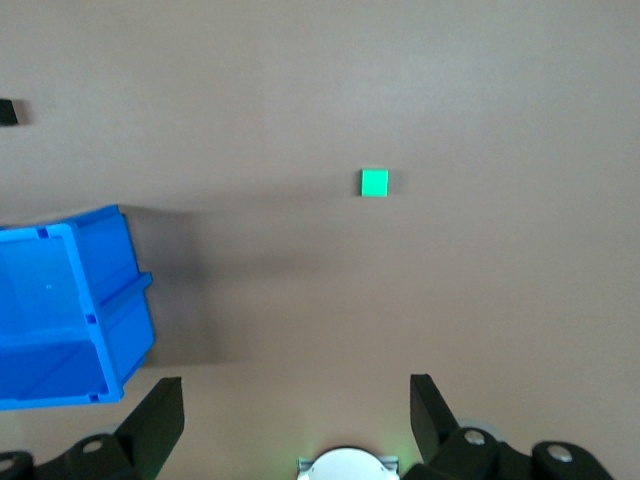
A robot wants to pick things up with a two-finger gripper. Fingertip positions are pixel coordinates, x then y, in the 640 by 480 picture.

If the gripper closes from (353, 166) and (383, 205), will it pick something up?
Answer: Yes

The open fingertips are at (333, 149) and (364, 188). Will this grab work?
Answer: No

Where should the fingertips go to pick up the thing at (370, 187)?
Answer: [[354, 181], [392, 181]]

